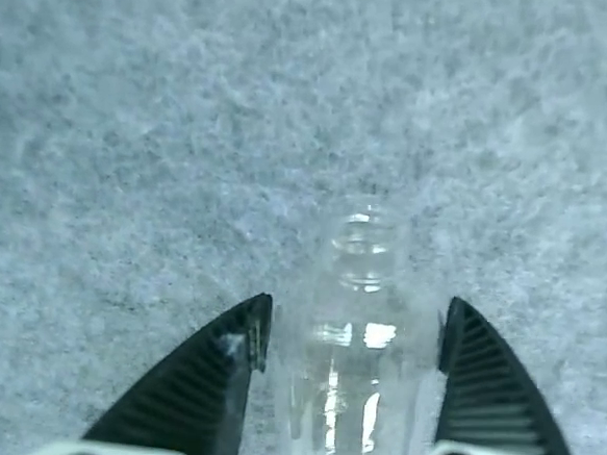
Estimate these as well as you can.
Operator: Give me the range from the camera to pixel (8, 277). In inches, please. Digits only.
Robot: 5.7
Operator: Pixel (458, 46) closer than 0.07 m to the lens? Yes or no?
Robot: No
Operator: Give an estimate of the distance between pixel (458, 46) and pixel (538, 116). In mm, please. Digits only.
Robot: 25
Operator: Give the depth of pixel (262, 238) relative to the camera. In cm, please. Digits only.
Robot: 12.9
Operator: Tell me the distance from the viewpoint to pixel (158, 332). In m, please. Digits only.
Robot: 0.150
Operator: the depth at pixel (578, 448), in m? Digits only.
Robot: 0.157
